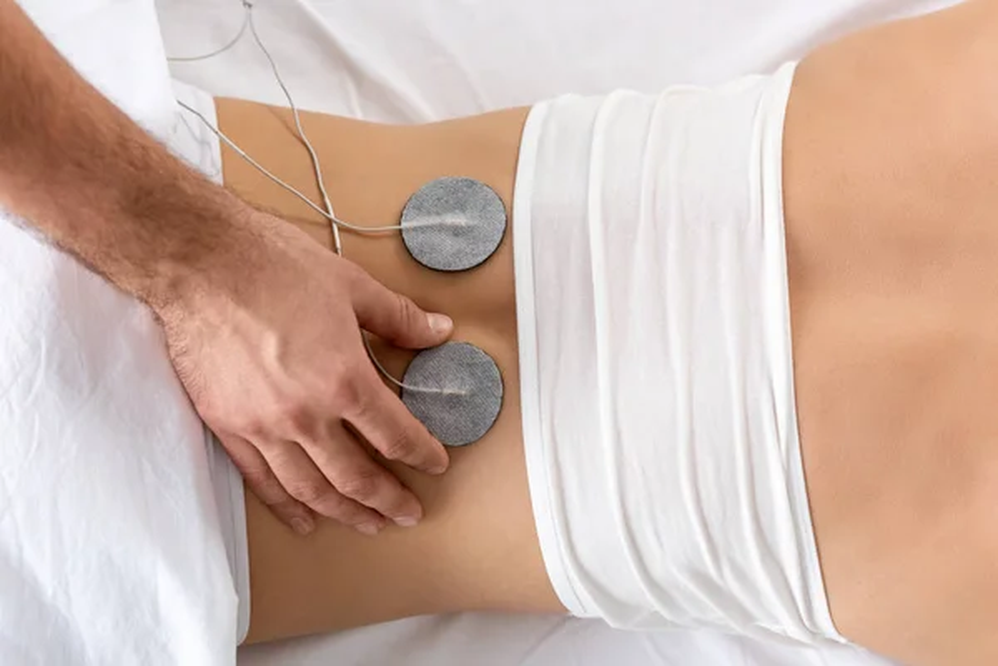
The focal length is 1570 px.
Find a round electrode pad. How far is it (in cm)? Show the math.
Pixel: (453, 223)
Opposite edges: (403, 237), (504, 210)
Apparent size = √((504 - 403)² + (237 - 210)²) = 105 px
Physical size ≈ 5.3 cm
Depth = focal length × physical size / apparent size = 1570 × 5.3 / 105 = 79.2 cm
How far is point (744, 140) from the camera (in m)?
0.780
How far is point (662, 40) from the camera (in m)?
0.973
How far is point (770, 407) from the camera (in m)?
0.750
